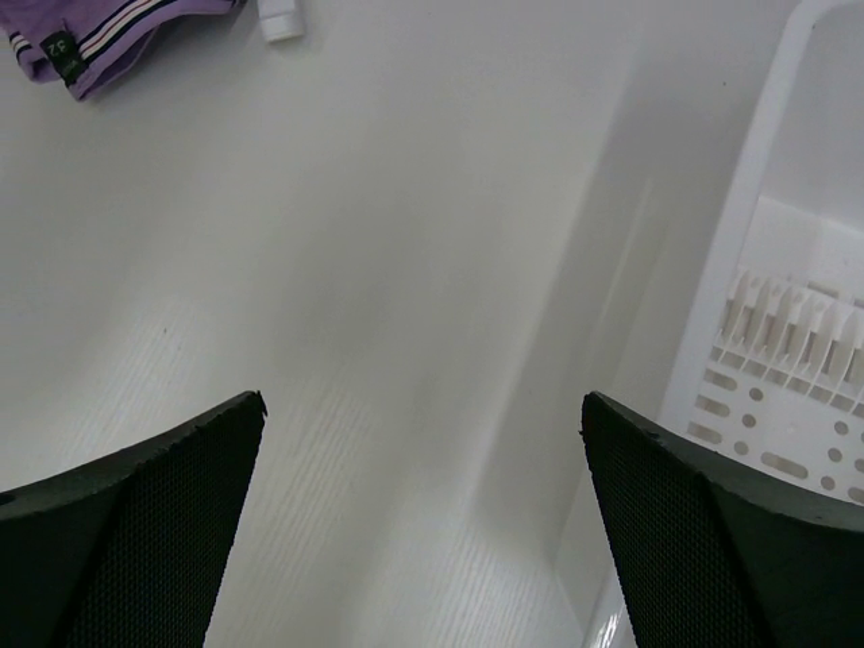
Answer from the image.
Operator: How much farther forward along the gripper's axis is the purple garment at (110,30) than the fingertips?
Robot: 0.313 m
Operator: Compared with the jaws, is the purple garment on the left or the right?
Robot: left
